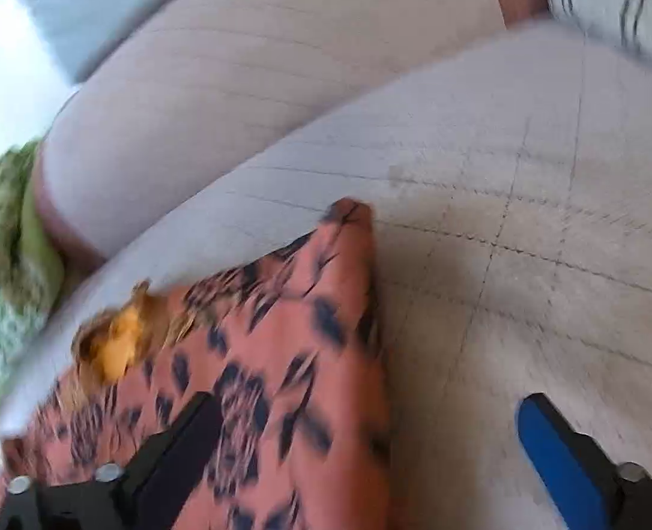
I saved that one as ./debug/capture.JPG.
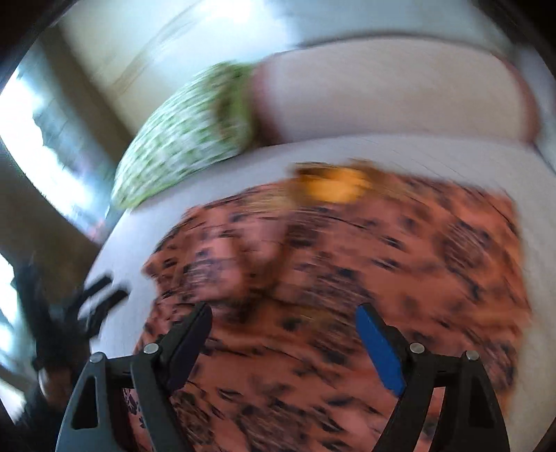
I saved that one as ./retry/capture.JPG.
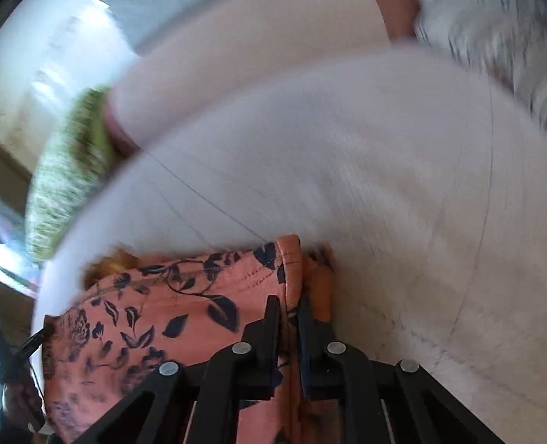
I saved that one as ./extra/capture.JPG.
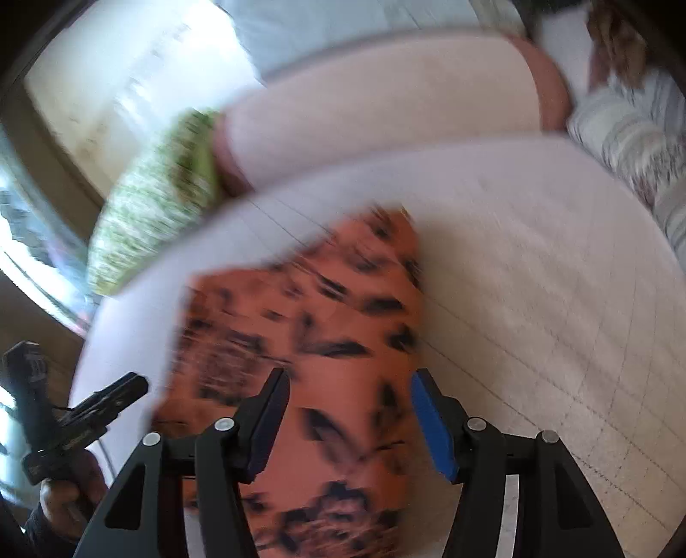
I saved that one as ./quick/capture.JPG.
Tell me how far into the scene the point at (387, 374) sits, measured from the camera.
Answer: about 126 millimetres
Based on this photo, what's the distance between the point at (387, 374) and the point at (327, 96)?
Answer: about 553 millimetres
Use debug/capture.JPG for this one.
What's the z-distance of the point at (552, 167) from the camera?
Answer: about 194 millimetres
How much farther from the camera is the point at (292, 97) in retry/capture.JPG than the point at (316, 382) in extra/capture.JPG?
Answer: 357 millimetres
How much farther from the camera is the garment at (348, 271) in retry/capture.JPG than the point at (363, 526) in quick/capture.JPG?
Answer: 143 millimetres
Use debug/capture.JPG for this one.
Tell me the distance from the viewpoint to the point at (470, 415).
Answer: about 144 millimetres
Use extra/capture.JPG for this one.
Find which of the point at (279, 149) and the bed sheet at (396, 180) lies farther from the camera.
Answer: the point at (279, 149)
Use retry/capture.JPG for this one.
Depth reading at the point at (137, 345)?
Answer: about 243 millimetres
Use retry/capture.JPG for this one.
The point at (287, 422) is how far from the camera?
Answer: about 146 millimetres
